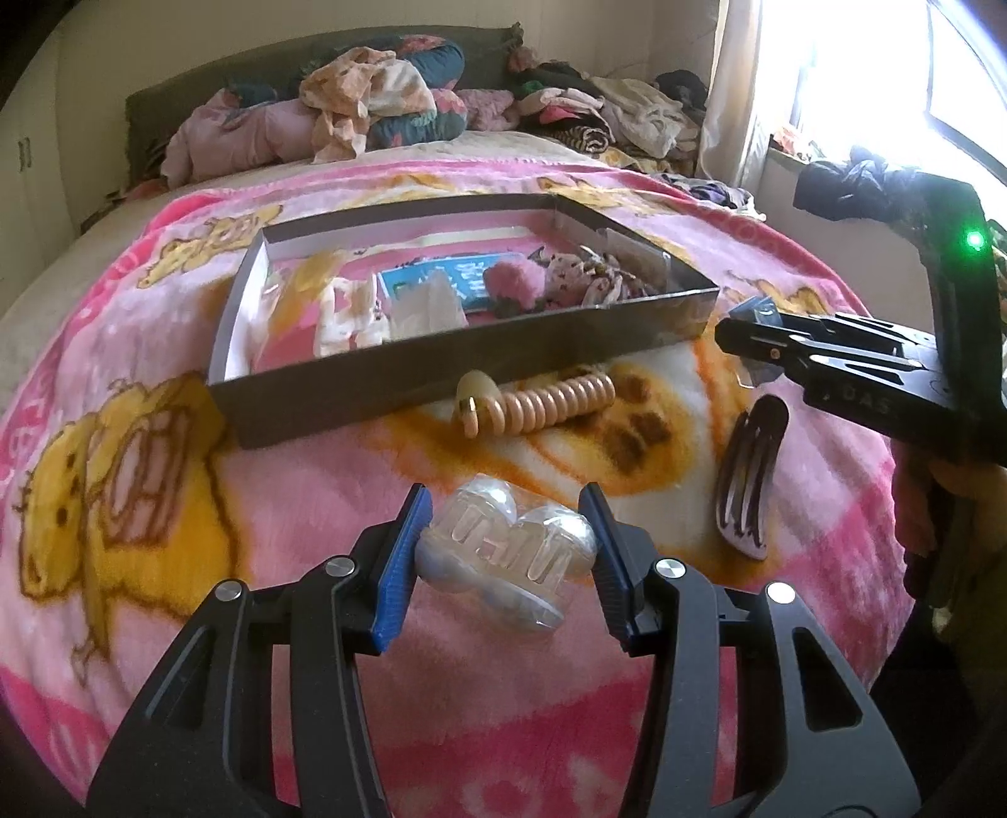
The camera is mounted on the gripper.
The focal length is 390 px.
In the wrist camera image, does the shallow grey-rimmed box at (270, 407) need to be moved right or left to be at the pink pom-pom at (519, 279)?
right
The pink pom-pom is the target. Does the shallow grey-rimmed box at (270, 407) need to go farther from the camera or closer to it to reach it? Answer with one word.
farther
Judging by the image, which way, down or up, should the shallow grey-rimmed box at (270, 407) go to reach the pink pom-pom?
up
